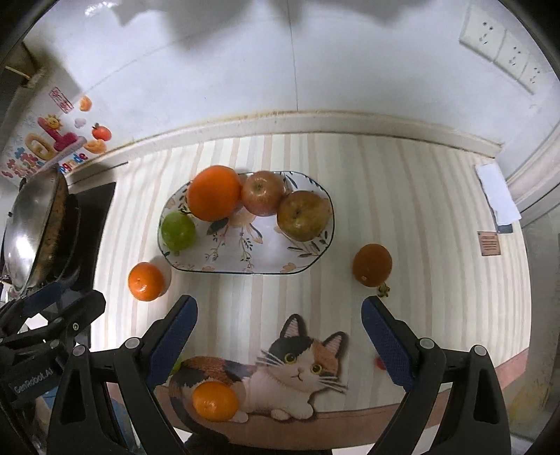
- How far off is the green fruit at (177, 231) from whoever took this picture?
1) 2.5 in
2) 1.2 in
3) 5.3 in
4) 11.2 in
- 4
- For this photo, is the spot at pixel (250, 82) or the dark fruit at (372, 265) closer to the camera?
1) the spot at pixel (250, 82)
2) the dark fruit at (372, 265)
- 2
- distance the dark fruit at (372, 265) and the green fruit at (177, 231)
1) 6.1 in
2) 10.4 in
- 2
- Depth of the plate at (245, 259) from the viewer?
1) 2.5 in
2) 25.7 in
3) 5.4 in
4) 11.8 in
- 4
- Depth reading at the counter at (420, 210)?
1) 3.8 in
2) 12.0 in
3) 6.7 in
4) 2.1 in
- 2
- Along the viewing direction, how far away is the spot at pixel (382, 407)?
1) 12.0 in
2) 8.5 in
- 2
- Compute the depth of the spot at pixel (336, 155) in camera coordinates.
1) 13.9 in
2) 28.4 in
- 1
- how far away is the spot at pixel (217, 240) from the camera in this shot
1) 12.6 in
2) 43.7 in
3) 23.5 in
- 1
